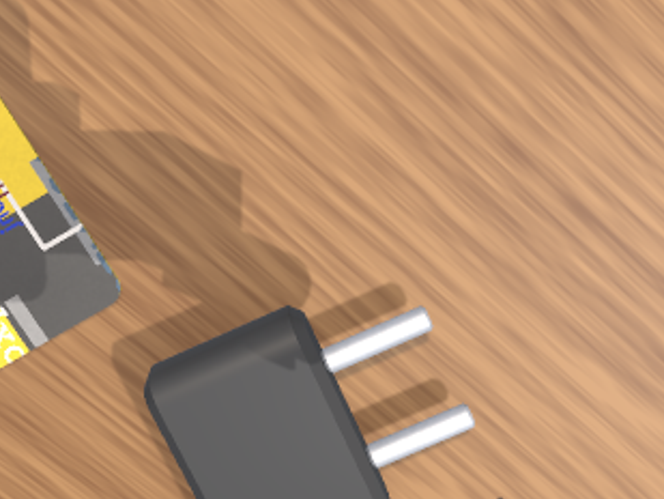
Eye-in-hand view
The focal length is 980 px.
Give me the range from the camera to the charger at (284, 435). In centimetres, please.
Answer: 15.8
what depth is the spot at (619, 237) at
In centimetres, please.
Answer: 16.8
Measure the charger at (284, 435) to the spot at (205, 207), straight line. In centimetres, please.
Answer: 3.9
Any idea how far the spot at (411, 147) is from the spot at (486, 196) in centimetres?
Answer: 1.5
What is the depth value of the spot at (394, 209) in centimetres?
Answer: 16.4
Range to the spot at (411, 147) in centimetres?
Answer: 16.2
What depth would a depth sensor at the camera report for the spot at (486, 196) in centimetres?
Answer: 16.5
Determine whether the spot at (205, 207) is located at a distance greater than 40 cm from the camera. Answer yes or no.
Answer: no
